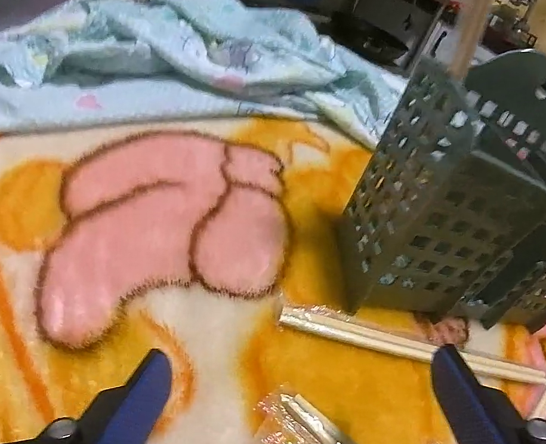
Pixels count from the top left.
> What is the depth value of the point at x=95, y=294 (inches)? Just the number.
5.9
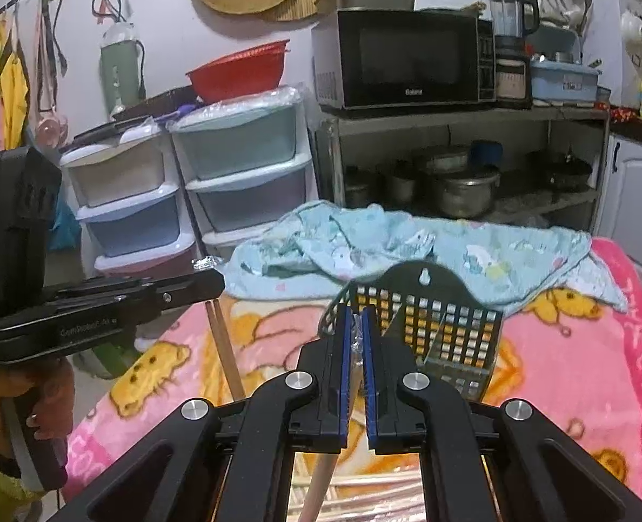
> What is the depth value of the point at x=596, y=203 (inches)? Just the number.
41.9
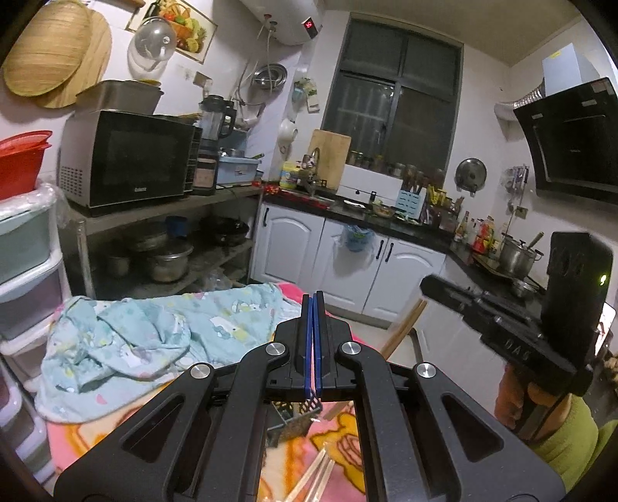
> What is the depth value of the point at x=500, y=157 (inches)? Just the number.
57.1
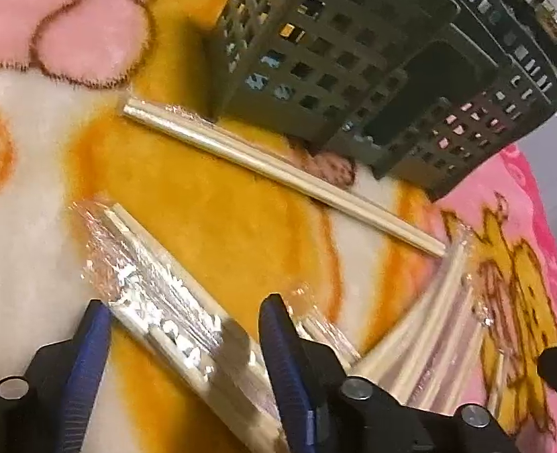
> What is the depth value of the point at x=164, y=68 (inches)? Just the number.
7.1
